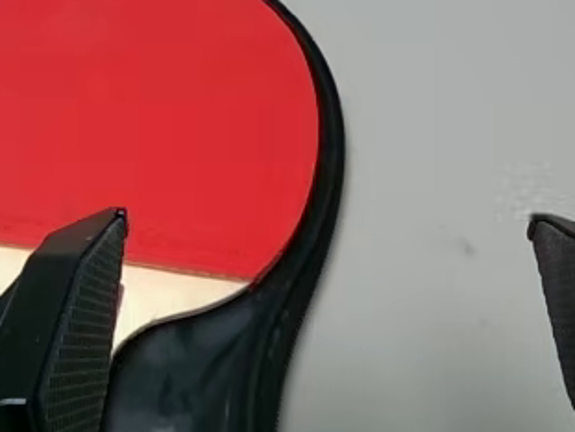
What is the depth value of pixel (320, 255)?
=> That's 26.7 cm.
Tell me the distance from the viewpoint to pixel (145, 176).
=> I'd estimate 26.0 cm.
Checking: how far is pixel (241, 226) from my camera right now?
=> That's 25.8 cm.
